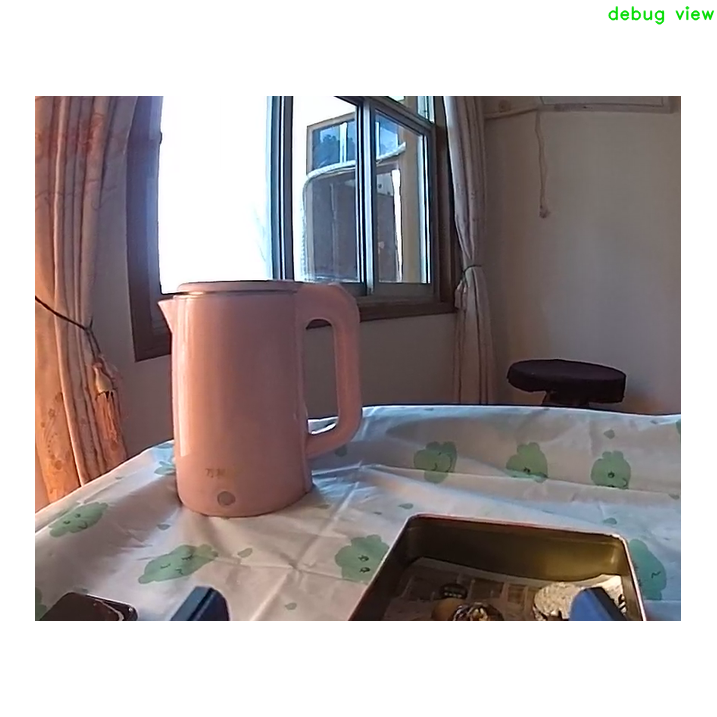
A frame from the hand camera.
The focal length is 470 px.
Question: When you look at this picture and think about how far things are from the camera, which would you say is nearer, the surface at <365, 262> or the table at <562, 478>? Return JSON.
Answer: {"value": "table at <562, 478>"}

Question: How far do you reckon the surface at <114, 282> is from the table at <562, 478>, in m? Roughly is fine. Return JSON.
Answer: {"value_m": 1.00}

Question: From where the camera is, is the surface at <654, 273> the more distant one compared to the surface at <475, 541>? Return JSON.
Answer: {"value": true}

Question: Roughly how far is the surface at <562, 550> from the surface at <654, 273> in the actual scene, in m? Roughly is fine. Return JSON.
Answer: {"value_m": 2.44}

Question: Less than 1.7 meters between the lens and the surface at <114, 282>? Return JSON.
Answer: {"value": true}

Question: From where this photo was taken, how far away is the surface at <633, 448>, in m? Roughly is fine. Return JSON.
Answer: {"value_m": 0.43}

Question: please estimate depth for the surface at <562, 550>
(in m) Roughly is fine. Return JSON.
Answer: {"value_m": 0.26}

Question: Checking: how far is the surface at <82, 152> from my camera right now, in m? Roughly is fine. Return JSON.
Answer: {"value_m": 0.78}

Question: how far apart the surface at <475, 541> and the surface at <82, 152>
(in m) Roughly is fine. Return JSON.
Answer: {"value_m": 1.01}

